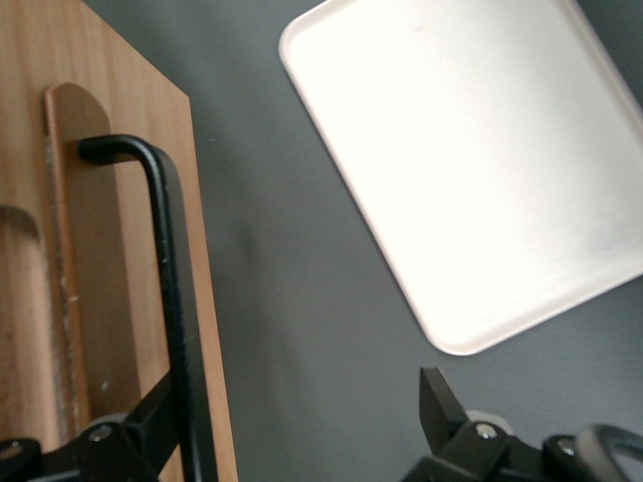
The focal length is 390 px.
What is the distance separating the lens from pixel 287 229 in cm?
39.6

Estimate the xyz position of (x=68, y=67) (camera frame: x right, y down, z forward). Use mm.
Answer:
(-103, -70, 153)

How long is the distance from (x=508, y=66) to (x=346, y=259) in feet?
0.810

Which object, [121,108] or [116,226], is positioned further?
[121,108]

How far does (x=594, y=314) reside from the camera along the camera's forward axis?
0.361 m

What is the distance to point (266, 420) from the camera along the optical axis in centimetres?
39.5

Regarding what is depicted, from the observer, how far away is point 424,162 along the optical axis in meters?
0.382

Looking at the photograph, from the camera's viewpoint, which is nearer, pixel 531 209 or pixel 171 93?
pixel 171 93

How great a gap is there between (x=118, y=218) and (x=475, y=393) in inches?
13.79

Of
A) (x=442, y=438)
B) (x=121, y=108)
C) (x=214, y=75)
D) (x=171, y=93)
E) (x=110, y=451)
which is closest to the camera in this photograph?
(x=110, y=451)

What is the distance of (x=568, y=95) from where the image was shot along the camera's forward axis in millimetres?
368

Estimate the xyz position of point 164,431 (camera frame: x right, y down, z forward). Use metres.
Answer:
(-0.049, 0.058, 0.117)

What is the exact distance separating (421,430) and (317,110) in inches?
13.19

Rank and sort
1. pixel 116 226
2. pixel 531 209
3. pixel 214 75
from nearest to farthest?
pixel 116 226 → pixel 531 209 → pixel 214 75

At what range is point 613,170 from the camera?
1.188 ft

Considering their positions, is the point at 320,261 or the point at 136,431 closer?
the point at 136,431

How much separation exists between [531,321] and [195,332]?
0.341 metres

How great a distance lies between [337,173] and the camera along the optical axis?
1.286 ft

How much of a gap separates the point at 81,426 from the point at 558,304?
1.262 feet

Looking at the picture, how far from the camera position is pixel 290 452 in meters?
0.392

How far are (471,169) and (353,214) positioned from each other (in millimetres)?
124

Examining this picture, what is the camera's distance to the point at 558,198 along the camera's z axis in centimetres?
36.7

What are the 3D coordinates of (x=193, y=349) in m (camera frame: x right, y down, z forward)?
(-0.044, 0.036, 0.127)
